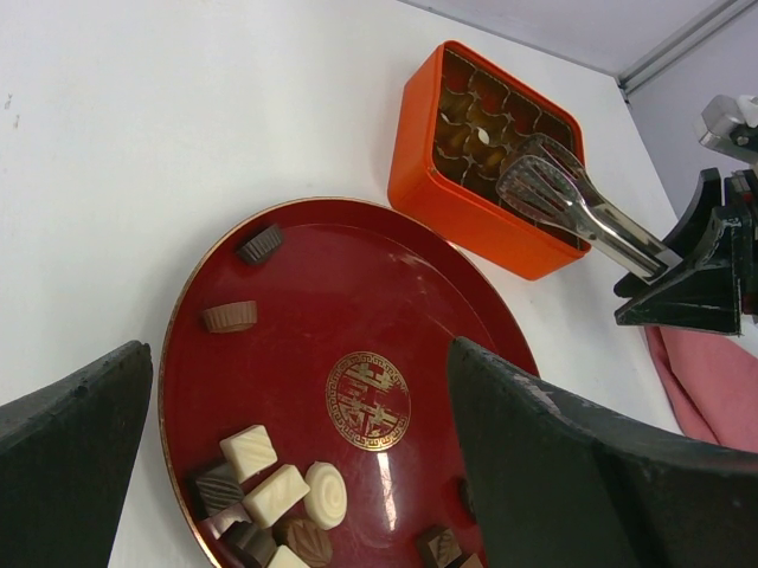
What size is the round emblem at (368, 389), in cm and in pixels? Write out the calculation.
Real size ≈ 6.9 cm
Edge pixels: (368, 352), (368, 450)
Size in pixels = 450 - 352 = 98 px
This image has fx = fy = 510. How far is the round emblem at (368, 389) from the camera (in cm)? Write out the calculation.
Distance from the camera = focal length × real size / size in pixels = 510 × 6.9 / 98 = 35.9 cm
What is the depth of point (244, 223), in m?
0.344
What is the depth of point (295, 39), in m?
0.482
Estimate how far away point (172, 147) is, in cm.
37.6
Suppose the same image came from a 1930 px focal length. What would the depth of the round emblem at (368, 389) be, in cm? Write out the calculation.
Distance from the camera = focal length × real size / size in pixels = 1930 × 6.9 / 98 = 135.9 cm
